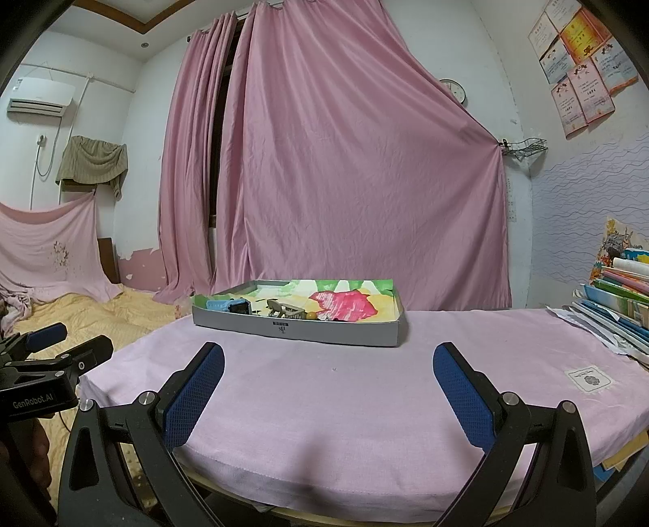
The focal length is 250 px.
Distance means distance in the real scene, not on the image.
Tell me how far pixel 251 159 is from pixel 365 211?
2.176 ft

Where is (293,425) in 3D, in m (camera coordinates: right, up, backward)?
(-0.027, -0.125, -0.178)

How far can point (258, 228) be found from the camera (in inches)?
47.37

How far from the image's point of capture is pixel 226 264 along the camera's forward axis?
1258mm

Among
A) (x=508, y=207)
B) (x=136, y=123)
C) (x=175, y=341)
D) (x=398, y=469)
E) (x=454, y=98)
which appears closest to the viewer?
(x=398, y=469)

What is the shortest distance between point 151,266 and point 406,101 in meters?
2.232

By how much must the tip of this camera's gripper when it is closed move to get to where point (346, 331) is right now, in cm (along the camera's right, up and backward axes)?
(2.5, -4.0, -19.3)

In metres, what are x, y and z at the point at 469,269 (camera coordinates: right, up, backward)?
(0.700, 0.019, -1.077)

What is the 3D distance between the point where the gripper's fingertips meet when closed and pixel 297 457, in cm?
9.8

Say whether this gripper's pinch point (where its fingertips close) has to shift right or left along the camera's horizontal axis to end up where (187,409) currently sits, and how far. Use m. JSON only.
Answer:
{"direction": "left", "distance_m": 0.050}

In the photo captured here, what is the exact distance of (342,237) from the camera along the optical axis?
1.199 meters

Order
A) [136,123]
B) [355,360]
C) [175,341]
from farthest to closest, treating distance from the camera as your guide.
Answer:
[136,123] → [175,341] → [355,360]

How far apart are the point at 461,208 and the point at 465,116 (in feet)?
1.658

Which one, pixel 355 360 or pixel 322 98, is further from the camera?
pixel 322 98

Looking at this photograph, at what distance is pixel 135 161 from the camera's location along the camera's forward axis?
168.4 cm

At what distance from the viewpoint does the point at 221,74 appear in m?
1.276

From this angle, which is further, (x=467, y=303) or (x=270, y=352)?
(x=467, y=303)

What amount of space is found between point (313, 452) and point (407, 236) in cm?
111.8

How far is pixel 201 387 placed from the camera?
82 millimetres

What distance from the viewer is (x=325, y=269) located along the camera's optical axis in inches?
47.58

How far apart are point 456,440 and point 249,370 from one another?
8.83 inches

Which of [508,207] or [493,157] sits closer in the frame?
[493,157]

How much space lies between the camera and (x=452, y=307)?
1.108m

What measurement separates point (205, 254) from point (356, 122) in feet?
4.028

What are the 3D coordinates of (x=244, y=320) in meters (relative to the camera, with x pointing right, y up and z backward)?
(-0.122, -0.069, -0.355)

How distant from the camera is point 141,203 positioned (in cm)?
170.7

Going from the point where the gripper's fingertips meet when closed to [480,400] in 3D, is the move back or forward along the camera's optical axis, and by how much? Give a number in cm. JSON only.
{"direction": "back", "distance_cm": 6.6}
